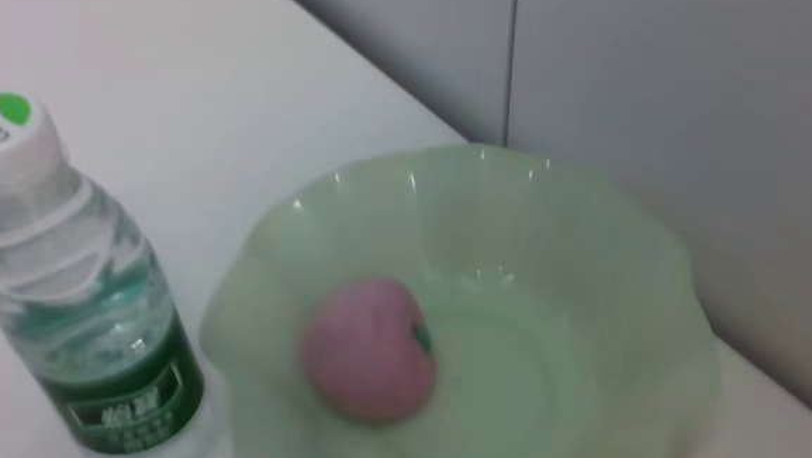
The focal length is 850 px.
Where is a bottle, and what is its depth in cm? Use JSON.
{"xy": [86, 333], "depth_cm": 30.4}
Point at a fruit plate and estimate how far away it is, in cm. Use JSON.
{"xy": [586, 403], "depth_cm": 40.0}
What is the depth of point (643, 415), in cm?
37.6
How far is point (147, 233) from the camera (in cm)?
48.1
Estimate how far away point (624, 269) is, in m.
0.400
